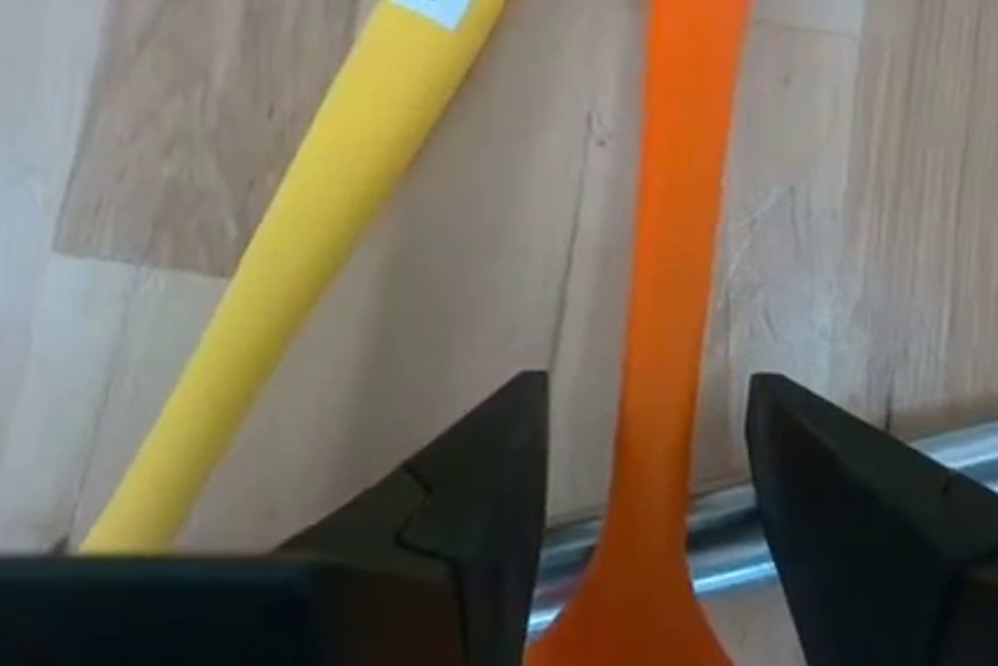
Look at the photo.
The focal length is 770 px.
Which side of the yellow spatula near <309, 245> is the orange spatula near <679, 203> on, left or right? Right.
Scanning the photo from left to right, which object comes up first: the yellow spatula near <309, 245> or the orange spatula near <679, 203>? The yellow spatula.
